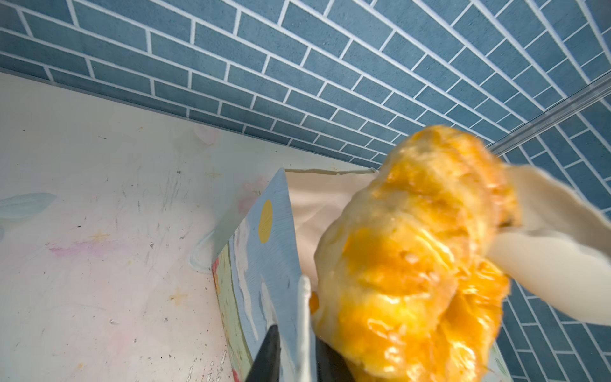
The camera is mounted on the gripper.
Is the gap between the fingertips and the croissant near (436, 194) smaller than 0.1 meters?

Yes.

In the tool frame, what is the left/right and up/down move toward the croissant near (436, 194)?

0.053 meters right, 0.056 meters up.

